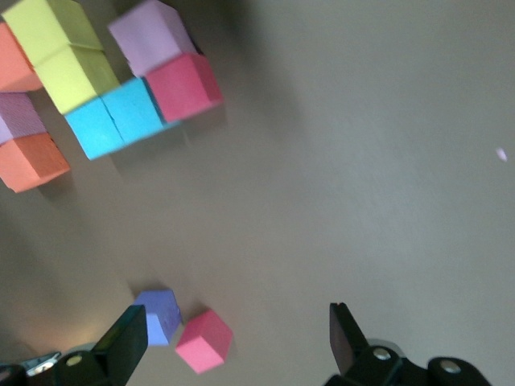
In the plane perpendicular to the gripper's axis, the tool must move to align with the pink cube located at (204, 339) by 70 millimetres to the left and 198 millimetres down.
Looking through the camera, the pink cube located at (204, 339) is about 474 millimetres away.
